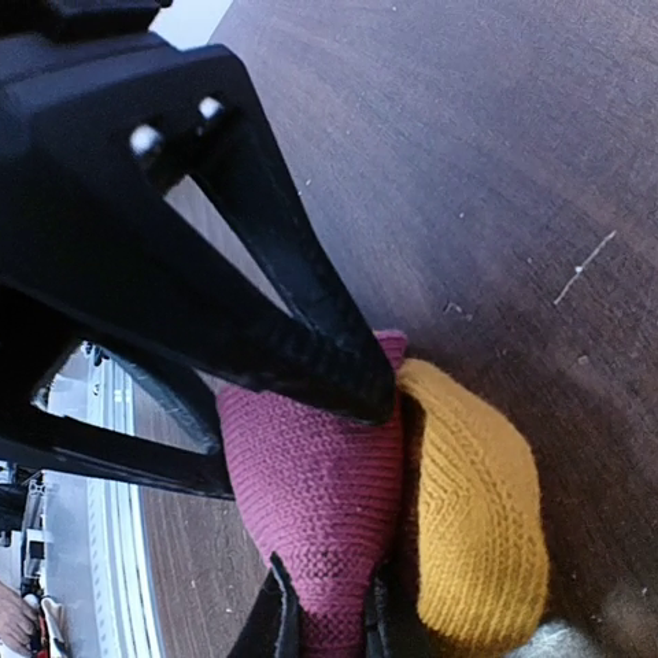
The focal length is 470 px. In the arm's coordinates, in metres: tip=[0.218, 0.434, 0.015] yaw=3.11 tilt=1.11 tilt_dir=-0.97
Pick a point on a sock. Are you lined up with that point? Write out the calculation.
Sock: pixel (314, 473)
Going straight down, the gripper lands at: (363, 571)
Offset right in the image ~ 0.014 m, after correcting for the viewing angle (in raw pixels, the point is left of the landing spot)
Offset up in the image ~ 0.021 m
Image right, in the arm's axes = (cos(yaw), sin(yaw)) = (cos(3.11), sin(3.11)) = (-1.000, 0.032)
Image up, in the arm's axes = (-sin(yaw), cos(yaw)) = (-0.032, -1.000)
Move = offset right * image right + offset up * image up = 0.014 * (-1.000, 0.032) + 0.021 * (-0.032, -1.000) = (-0.015, -0.021) m
New position = tip + move = (0.218, 0.434) + (-0.015, -0.021) = (0.203, 0.413) m
Distance to move = sqrt((-0.015)**2 + (-0.021)**2) = 0.026 m
Lined up (within 0.02 m)? 0.026 >= 0.02, so no
